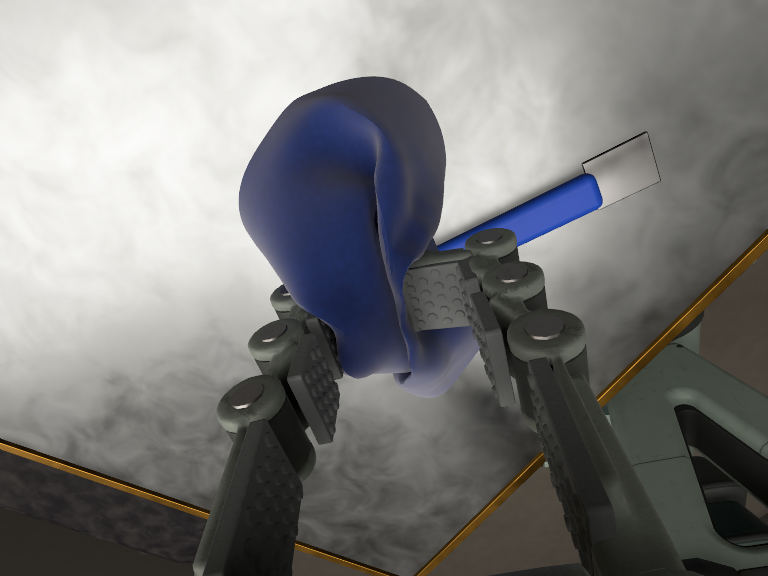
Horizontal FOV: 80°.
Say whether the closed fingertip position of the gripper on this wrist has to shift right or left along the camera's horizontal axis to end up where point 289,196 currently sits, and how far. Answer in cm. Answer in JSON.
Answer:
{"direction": "left", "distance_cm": 3.3}

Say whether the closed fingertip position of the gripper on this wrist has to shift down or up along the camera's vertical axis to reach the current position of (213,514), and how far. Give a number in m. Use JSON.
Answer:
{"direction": "down", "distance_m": 0.038}

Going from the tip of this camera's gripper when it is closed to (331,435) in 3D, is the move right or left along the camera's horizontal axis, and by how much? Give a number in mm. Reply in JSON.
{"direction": "left", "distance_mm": 17}

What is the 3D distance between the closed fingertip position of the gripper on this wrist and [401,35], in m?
0.273

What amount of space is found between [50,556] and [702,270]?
2269 millimetres

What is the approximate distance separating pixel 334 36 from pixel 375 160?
25.6 centimetres

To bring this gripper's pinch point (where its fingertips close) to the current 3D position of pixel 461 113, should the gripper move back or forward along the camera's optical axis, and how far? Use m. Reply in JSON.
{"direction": "forward", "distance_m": 0.221}

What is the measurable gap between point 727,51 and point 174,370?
58.1 cm

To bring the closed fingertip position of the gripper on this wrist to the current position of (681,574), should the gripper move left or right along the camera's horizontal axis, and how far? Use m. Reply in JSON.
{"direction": "right", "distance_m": 0.028}

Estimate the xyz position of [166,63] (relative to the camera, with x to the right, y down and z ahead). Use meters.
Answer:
(-0.170, -0.175, 0.355)

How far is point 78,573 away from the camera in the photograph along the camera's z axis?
1.718m

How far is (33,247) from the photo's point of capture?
0.430 metres

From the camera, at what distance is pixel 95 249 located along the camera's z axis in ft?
1.412

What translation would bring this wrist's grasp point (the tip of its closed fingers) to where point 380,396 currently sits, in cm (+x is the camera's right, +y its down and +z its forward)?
(-0.8, 12.3, 36.1)

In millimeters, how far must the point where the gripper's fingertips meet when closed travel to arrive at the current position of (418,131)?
55

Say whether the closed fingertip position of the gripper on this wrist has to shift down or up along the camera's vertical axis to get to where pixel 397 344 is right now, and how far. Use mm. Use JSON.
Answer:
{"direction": "down", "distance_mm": 18}

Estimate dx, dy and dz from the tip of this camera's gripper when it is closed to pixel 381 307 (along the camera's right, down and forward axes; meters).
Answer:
(-0.005, 0.006, -0.022)

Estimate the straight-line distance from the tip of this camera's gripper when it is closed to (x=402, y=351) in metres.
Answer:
0.023

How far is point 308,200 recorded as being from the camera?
0.437 ft

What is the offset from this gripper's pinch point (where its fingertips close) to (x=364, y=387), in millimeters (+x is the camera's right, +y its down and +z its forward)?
(-26, 112, 356)
